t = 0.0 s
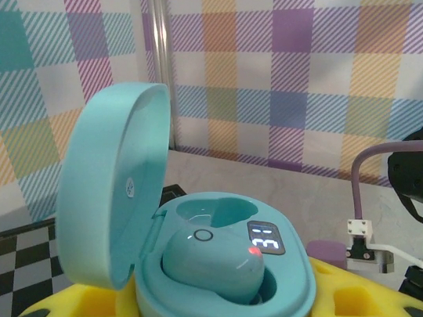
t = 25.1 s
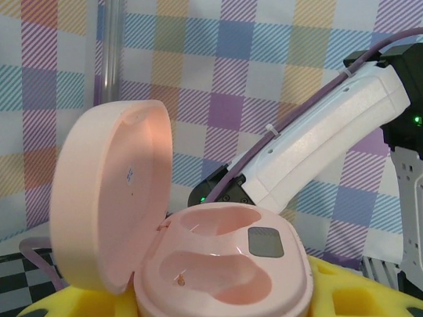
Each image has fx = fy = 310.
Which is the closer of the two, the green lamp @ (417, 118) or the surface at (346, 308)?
The surface at (346, 308).
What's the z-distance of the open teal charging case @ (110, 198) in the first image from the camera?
About 2.0 inches.
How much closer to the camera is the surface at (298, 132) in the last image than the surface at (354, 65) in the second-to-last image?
13.7 inches.
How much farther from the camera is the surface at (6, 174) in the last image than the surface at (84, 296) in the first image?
22.5 inches.
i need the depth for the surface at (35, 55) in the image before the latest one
About 21.1 inches.
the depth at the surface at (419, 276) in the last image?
About 14.7 inches.
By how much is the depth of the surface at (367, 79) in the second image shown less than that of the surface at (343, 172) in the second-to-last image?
17.4 inches.
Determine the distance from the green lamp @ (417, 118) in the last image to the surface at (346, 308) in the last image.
About 11.7 inches.
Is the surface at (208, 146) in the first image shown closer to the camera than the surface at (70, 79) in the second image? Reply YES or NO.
NO.
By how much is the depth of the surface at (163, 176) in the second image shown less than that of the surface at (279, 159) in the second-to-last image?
27.3 inches.
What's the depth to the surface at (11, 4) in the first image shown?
About 19.4 inches.
